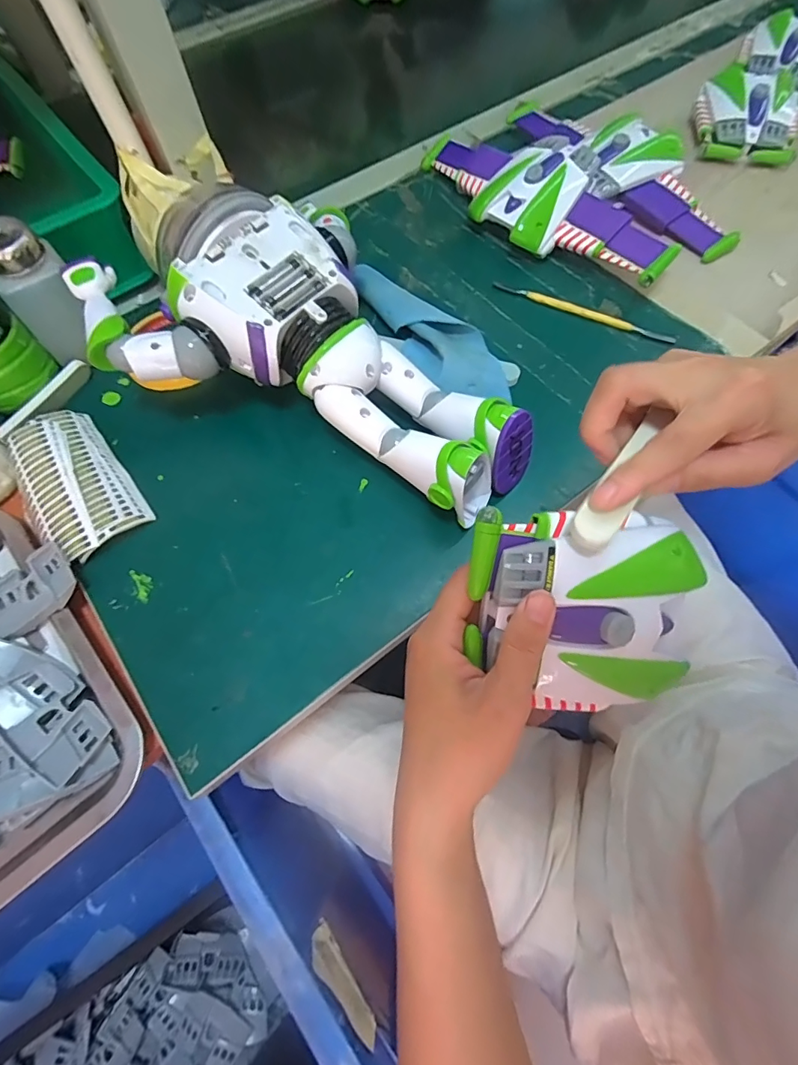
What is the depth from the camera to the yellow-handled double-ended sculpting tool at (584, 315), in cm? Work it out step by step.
Edge pixels: (494, 284), (675, 342)
Physical span across the line of sight ≈ 17.4 cm
Span in the image = sqrt((675 - 494)^2 + (342 - 284)^2) = 190 px
Focal length ≈ 470 px
Distance from the camera = focal length * physical span / span in the image = 470 * 17.4 / 190 = 43.0 cm
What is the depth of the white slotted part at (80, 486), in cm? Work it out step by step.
Edge pixels: (32, 419), (106, 543)
Physical span across the line of sight ≈ 10.8 cm
Span in the image = sqrt((106 - 32)^2 + (543 - 419)^2) = 144 px
Distance from the camera = focal length * physical span / span in the image = 470 * 10.8 / 144 = 35.2 cm
